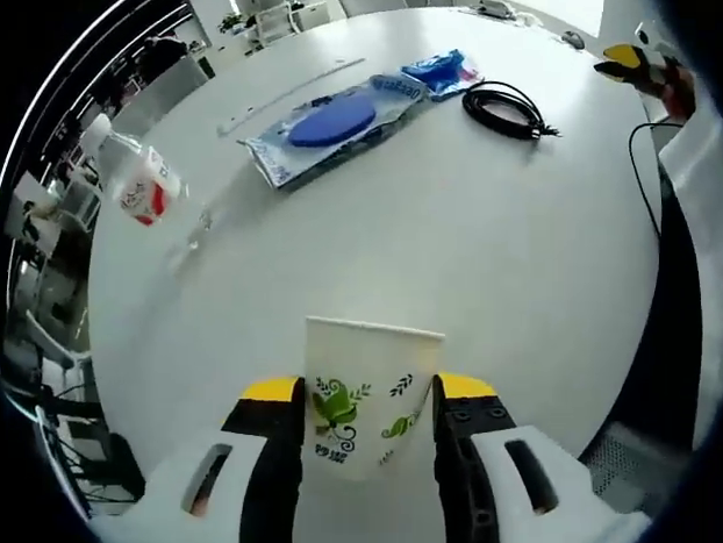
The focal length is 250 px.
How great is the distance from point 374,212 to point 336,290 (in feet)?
0.229

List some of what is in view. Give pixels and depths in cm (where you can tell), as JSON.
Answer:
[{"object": "white paper cup", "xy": [367, 399], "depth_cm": 8.9}, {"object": "thin white strip", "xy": [294, 91], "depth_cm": 31.5}, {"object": "blue packet", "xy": [449, 71], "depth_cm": 25.4}, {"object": "clear water bottle", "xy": [135, 185]}, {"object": "bagged blue disc", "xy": [326, 120], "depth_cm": 24.0}, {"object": "thin black wire", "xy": [635, 168]}]

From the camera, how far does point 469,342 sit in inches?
5.72

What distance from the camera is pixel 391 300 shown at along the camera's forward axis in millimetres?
165

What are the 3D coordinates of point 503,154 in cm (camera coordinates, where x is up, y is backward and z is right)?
(11.9, -19.8, 14.4)

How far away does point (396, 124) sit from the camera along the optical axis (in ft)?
0.769

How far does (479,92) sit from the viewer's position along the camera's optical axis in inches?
9.17

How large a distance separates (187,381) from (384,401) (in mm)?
192

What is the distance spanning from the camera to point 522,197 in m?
0.177

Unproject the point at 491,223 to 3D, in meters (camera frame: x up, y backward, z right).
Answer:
(0.038, -0.173, 0.103)

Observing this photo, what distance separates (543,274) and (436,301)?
0.090 metres

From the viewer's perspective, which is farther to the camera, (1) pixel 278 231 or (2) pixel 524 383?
(1) pixel 278 231

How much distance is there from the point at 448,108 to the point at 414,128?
6.6cm

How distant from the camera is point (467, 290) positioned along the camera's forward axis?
0.158 meters

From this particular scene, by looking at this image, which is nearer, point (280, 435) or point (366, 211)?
point (280, 435)

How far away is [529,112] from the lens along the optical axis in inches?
8.27

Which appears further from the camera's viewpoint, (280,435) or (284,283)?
(284,283)

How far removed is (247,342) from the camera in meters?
0.171
